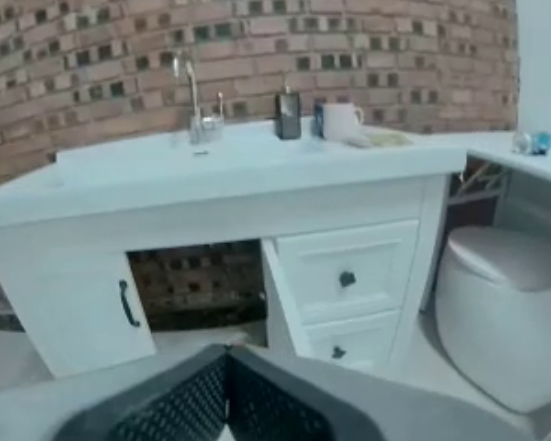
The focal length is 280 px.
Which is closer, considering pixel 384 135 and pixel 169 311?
pixel 384 135

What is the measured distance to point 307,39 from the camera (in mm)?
778

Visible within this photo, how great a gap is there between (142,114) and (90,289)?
56.6 cm

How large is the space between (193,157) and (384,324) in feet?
2.145

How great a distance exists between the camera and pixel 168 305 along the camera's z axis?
1.052 metres

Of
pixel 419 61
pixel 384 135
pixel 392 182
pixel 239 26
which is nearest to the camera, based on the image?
pixel 392 182

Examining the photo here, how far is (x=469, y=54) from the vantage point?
882mm

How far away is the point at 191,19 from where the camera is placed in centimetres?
69.0

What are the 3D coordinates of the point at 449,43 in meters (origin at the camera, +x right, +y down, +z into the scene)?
(0.662, -0.633, 0.854)

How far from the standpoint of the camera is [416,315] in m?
0.644

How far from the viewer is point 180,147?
2.523ft

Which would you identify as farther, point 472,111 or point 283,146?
point 472,111

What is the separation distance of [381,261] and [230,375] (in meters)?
0.511

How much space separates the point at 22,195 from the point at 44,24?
709mm

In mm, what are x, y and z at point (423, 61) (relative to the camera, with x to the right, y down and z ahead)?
(543, -550, 868)

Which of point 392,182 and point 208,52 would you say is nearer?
point 392,182

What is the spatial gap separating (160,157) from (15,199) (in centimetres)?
43.3

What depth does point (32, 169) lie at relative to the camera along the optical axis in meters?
0.760

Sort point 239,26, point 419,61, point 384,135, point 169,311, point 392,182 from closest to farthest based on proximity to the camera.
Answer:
point 392,182 → point 384,135 → point 239,26 → point 419,61 → point 169,311

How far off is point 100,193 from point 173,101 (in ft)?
1.735

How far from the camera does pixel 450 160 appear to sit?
1.522 feet

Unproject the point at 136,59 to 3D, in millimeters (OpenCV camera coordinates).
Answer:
(-413, -497, 703)

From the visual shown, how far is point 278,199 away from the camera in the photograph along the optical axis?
46.5 cm
